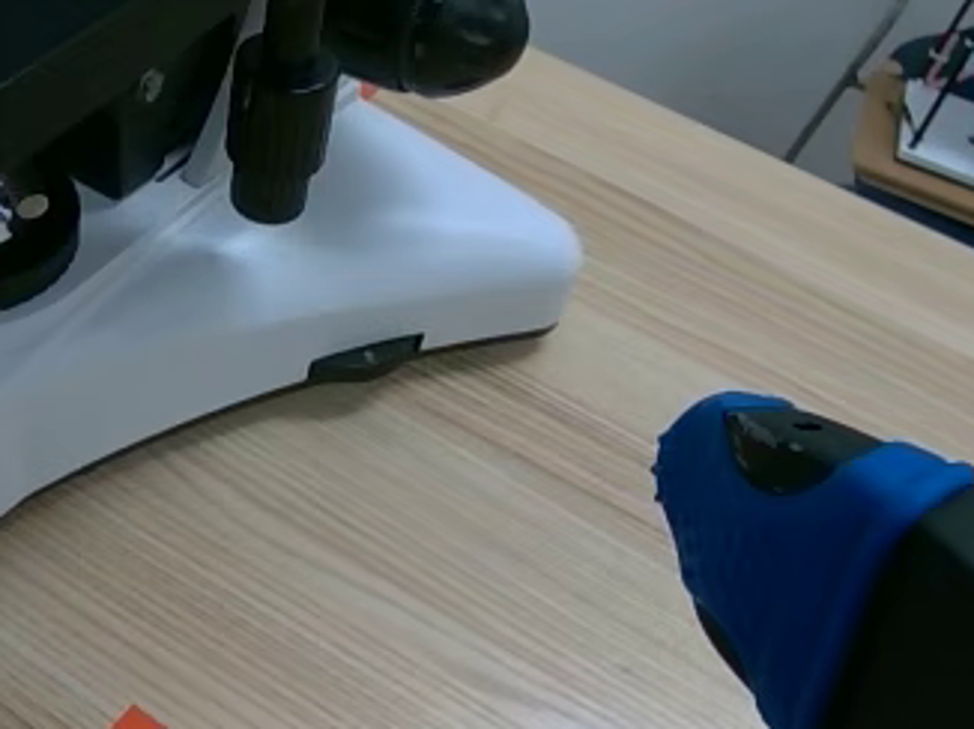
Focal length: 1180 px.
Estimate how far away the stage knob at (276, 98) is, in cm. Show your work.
Actual size ≈ 2.7 cm
Edges: (230, 92), (331, 105)
Apparent size = √((331 − 230)² + (105 − 92)²) = 102 px
Distance = focal length × actual size ÷ apparent size = 1180 × 2.7 ÷ 102 = 31.2 cm
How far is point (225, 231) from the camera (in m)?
0.353
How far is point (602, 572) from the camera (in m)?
0.376
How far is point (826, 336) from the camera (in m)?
0.463
